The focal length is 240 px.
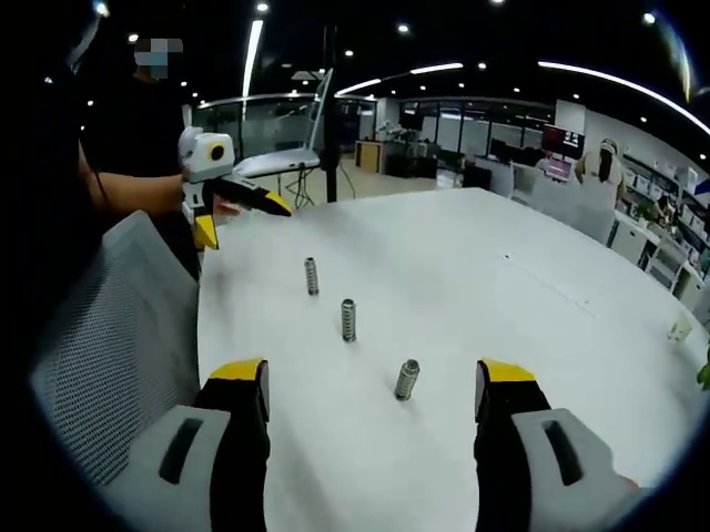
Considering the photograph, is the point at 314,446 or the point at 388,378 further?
the point at 388,378

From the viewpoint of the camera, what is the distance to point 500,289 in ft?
1.16

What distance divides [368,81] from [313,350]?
5887mm

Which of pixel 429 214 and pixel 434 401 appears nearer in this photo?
pixel 434 401

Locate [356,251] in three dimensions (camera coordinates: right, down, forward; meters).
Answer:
(-0.017, -0.024, 0.464)

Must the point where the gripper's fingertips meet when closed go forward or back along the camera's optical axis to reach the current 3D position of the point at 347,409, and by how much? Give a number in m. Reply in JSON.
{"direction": "forward", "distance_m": 0.066}

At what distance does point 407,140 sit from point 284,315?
481.3 centimetres

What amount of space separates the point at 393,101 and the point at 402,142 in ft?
6.09

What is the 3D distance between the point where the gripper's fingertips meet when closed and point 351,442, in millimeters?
103

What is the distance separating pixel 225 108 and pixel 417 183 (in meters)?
4.64

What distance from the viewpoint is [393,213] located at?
2.151ft

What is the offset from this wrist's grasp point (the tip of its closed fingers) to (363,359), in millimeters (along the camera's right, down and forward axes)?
(-6, 45, 120)

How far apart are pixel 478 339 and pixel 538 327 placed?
11.4 centimetres

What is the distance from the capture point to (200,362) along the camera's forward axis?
216 mm

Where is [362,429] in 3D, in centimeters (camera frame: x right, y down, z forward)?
(-0.3, 15.0, 17.4)

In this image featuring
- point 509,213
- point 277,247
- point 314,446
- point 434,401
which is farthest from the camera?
point 509,213

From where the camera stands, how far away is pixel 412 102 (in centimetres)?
487.5

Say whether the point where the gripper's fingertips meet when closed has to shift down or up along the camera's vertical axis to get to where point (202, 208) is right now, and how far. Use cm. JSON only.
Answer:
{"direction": "up", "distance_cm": 13.0}

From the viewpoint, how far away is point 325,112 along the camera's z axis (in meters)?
0.49

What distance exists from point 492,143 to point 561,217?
4113mm

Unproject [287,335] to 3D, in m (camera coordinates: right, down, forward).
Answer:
(-0.096, 0.090, 0.272)

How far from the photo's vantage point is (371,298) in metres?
0.34

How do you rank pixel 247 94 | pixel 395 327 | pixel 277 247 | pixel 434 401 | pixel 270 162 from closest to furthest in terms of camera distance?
pixel 434 401 → pixel 395 327 → pixel 277 247 → pixel 270 162 → pixel 247 94

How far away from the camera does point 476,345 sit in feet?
0.84

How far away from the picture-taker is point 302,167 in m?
0.52

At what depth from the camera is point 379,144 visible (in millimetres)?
4042

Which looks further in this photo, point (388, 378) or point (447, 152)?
point (447, 152)
